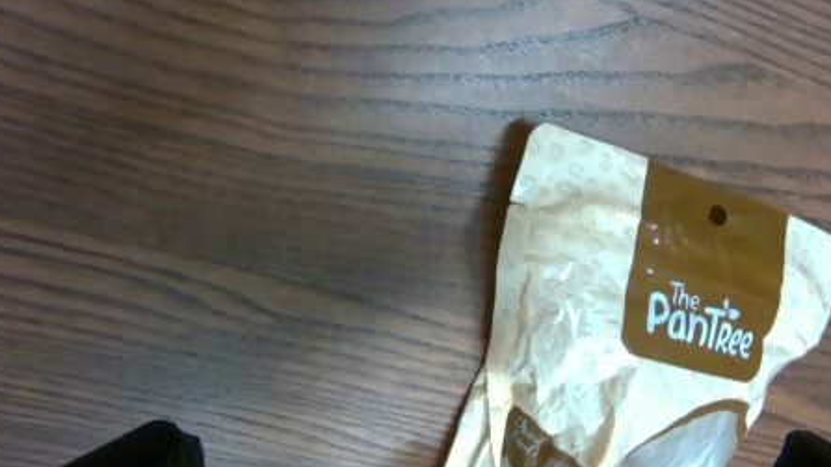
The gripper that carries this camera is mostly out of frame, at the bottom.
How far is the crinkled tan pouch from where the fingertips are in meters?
0.126 m.

